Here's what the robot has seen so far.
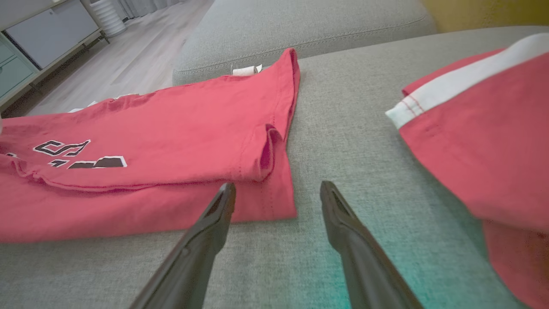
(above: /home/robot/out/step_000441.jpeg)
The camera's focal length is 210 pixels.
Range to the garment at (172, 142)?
180mm.

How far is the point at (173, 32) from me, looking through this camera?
1916mm.

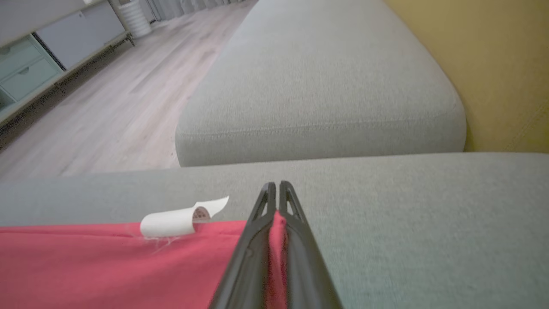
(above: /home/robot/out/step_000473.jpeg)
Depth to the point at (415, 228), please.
176mm.

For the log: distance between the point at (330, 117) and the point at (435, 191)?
194mm.

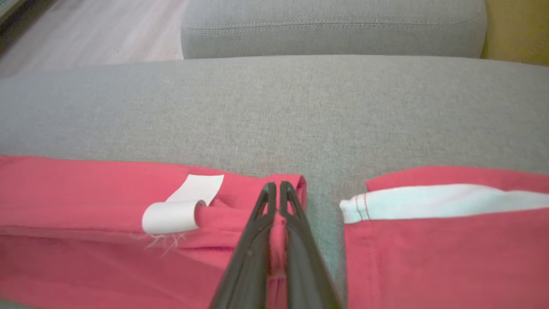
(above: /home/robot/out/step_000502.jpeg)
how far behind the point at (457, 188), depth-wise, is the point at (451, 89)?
87mm.

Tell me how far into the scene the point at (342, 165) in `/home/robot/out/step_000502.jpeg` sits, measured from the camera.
172mm.

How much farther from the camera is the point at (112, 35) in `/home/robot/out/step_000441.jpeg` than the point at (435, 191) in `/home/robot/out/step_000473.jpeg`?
2254mm.

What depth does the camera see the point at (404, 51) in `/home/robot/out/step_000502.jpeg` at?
321mm.

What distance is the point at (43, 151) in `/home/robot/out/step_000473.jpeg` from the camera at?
1179mm.

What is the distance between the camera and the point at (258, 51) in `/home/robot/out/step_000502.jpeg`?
370mm.

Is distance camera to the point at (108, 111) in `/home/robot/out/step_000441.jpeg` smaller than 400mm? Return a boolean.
True

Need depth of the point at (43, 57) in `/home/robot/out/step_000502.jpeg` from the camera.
1128mm.

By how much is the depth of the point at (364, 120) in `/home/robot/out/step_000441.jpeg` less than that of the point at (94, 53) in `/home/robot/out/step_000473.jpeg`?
1747mm.

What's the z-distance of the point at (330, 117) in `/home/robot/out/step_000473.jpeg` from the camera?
346mm.

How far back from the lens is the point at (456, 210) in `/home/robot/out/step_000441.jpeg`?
104mm.

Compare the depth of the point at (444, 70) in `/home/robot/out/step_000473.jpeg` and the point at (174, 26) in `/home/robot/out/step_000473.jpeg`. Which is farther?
The point at (174, 26) in `/home/robot/out/step_000473.jpeg`.

